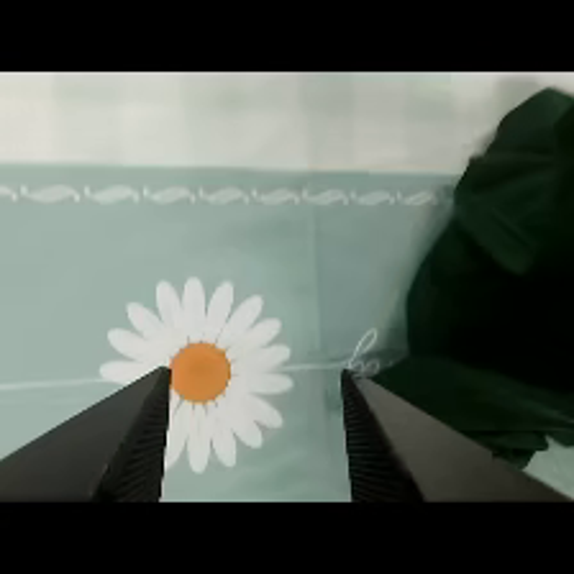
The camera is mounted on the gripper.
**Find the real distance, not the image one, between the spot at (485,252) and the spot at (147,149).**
About 224 mm

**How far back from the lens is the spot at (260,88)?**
About 395 mm

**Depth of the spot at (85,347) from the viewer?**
About 355 mm

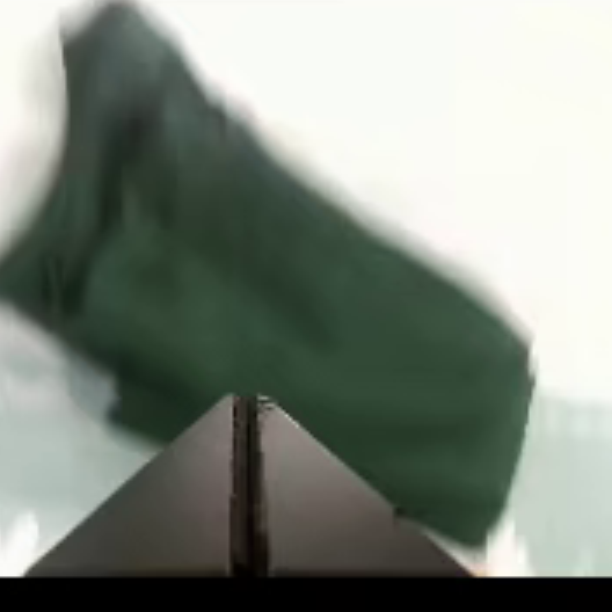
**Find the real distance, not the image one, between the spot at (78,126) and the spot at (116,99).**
About 27 mm

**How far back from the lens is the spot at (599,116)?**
About 681 mm

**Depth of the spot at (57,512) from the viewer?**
About 389 mm

